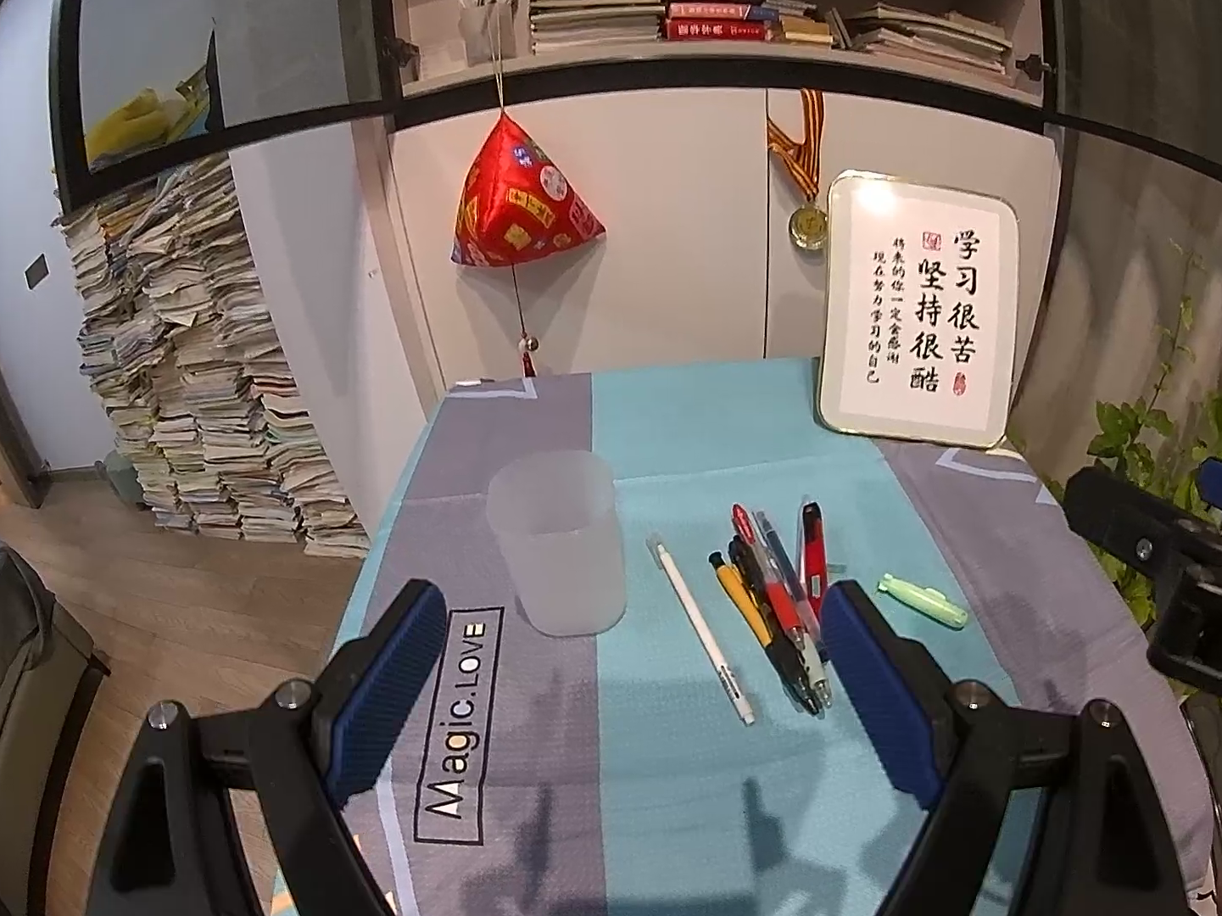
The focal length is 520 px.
Tip to tip, the frosted plastic cup measures about 0.114 m.
The real width of the frosted plastic cup is roughly 0.067 m.
Measured point to point, the framed calligraphy board located at (921, 320) and the frosted plastic cup located at (558, 540) are 0.373 m apart.
The depth of the red hanging ornament is 0.527 m.
Measured from the camera, the white pen is 0.304 m away.
